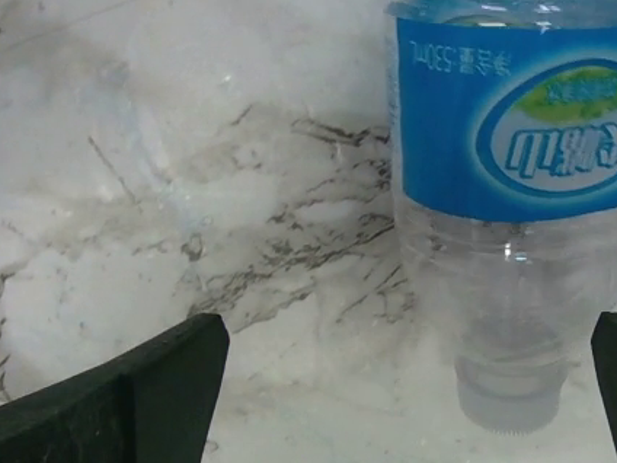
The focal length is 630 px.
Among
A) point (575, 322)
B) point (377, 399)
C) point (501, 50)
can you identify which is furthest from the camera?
point (377, 399)

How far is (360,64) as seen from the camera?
18.6 cm

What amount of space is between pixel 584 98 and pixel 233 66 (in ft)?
0.348

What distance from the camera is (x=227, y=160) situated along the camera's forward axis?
7.90 inches

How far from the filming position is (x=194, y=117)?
0.199 metres

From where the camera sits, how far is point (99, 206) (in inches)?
8.36

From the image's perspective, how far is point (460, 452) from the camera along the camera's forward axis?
8.32 inches

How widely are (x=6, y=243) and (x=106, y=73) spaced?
0.214 ft

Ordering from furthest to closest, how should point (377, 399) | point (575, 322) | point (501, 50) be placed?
point (377, 399) → point (575, 322) → point (501, 50)

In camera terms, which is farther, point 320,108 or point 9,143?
point 9,143

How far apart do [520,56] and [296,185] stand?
3.54 inches

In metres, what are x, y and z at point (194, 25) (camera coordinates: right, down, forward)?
(-0.031, -0.059, 0.193)

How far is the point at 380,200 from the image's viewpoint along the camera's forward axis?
0.195 metres

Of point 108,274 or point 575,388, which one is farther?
point 108,274

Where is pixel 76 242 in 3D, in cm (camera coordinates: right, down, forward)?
(-7.1, 0.4, 21.7)

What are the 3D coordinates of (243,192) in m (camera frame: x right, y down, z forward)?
(-0.019, -0.012, 0.202)

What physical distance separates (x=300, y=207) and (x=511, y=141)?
8.4 cm

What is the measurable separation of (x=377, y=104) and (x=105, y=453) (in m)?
0.122

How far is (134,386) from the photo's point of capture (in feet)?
0.365

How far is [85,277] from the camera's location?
0.720 feet

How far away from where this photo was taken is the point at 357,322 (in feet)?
0.676

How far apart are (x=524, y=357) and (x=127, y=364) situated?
131 millimetres
